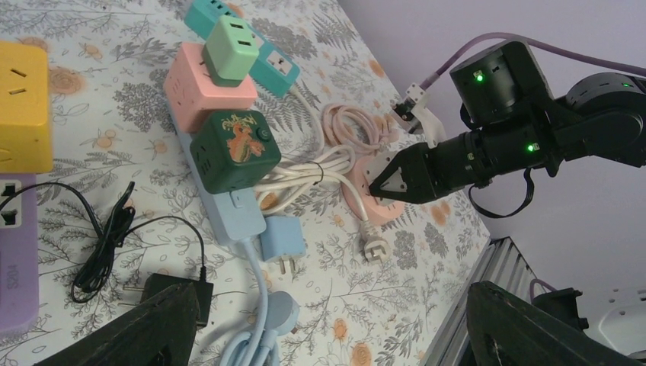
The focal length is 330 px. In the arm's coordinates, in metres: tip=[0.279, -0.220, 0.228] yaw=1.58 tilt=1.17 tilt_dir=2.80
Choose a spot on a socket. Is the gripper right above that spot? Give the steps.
Socket: pixel (10, 184)
Spot straight below the gripper: below the image
Error right in the image ≈ -0.119 m
Error up in the image ≈ 0.095 m
Image right, in the arm's axes = (cos(yaw), sin(yaw)) = (cos(1.58), sin(1.58)) = (-0.009, 1.000)
Image up, in the arm's axes = (-sin(yaw), cos(yaw)) = (-1.000, -0.009)
Move = error right × image right + error up × image up = -0.119 × (-0.009, 1.000) + 0.095 × (-1.000, -0.009) = (-0.094, -0.120) m
Goal = tip + move = (0.279, -0.220) + (-0.094, -0.120) = (0.185, -0.340) m
Distance to move = √((-0.094)² + (-0.120)²) = 0.152 m
Lined up (within 0.02 m)? 0.152 ≥ 0.02, so no
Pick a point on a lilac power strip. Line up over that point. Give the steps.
Lilac power strip: pixel (19, 238)
Spot straight below the gripper: below the image
Error right in the image ≈ -0.100 m
Error up in the image ≈ 0.063 m
Image right, in the arm's axes = (cos(yaw), sin(yaw)) = (cos(1.58), sin(1.58)) = (-0.009, 1.000)
Image up, in the arm's axes = (-sin(yaw), cos(yaw)) = (-1.000, -0.009)
Move = error right × image right + error up × image up = -0.100 × (-0.009, 1.000) + 0.063 × (-1.000, -0.009) = (-0.062, -0.101) m
Goal = tip + move = (0.279, -0.220) + (-0.062, -0.101) = (0.217, -0.321) m
Distance to move = √((-0.062)² + (-0.101)²) = 0.119 m
Already lined up (within 0.02 m)? 0.119 ≥ 0.02, so no
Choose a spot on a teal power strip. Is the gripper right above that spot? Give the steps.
Teal power strip: pixel (274, 72)
Spot straight below the gripper: below the image
Error right in the image ≈ 0.050 m
Error up in the image ≈ 0.334 m
Image right, in the arm's axes = (cos(yaw), sin(yaw)) = (cos(1.58), sin(1.58)) = (-0.009, 1.000)
Image up, in the arm's axes = (-sin(yaw), cos(yaw)) = (-1.000, -0.009)
Move = error right × image right + error up × image up = 0.050 × (-0.009, 1.000) + 0.334 × (-1.000, -0.009) = (-0.334, 0.047) m
Goal = tip + move = (0.279, -0.220) + (-0.334, 0.047) = (-0.055, -0.173) m
Distance to move = √((-0.334)² + 0.047²) = 0.337 m
Lined up (within 0.02 m)? 0.337 ≥ 0.02, so no
